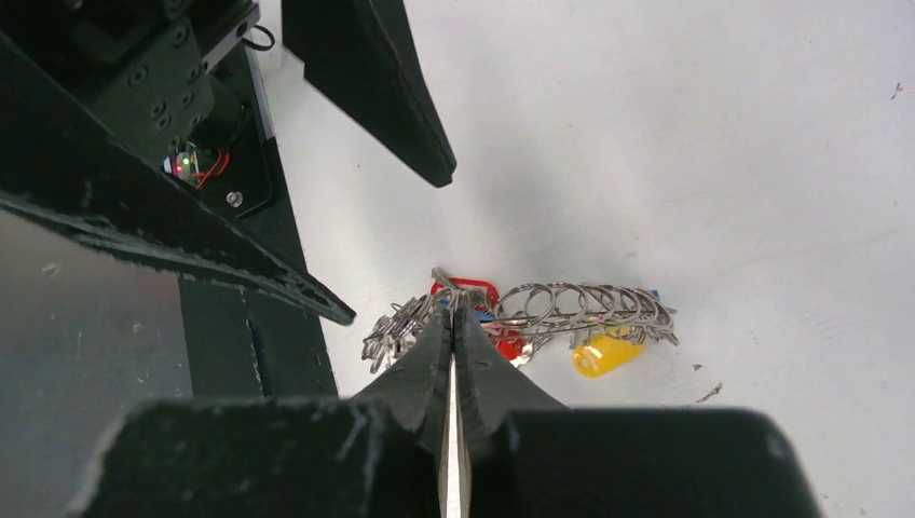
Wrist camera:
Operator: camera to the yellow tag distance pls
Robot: It's about 289 millimetres away.
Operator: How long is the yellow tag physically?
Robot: It comes to about 35 millimetres.
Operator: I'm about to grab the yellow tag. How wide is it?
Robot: Just about 22 millimetres.
